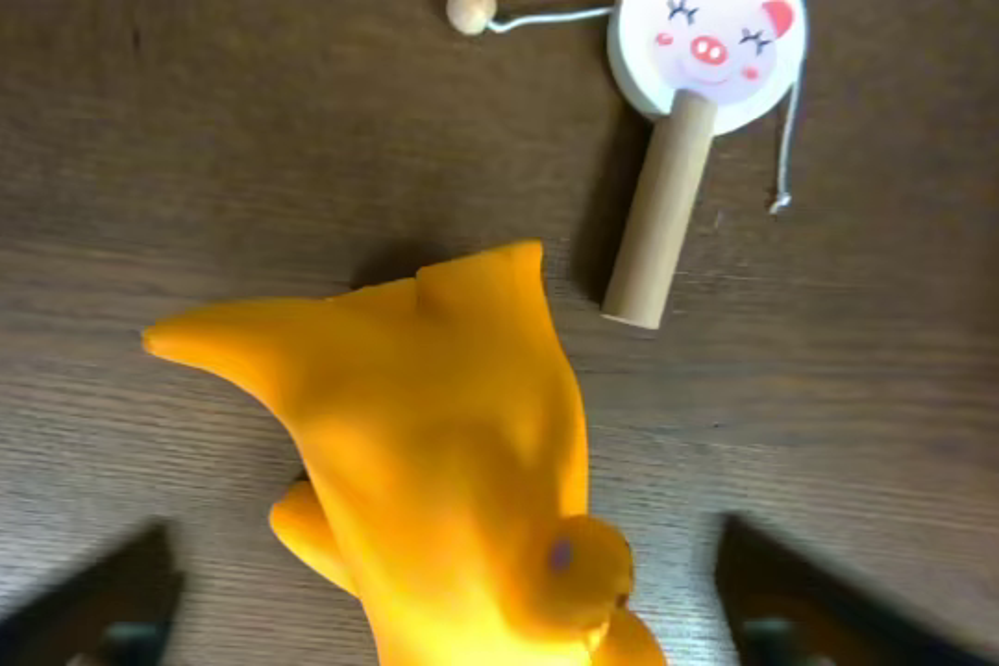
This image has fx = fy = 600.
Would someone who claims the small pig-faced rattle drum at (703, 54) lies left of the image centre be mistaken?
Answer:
yes
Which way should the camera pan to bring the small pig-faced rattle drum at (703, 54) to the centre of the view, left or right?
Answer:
right
